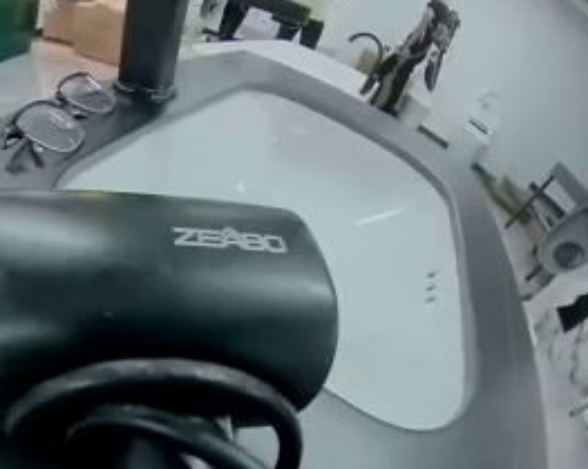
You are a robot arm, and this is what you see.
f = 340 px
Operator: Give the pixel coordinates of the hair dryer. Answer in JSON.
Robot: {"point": [110, 302]}
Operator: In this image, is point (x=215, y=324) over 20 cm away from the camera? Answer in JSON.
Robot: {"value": false}
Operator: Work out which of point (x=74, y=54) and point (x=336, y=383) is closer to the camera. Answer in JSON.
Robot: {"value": "point (x=336, y=383)"}
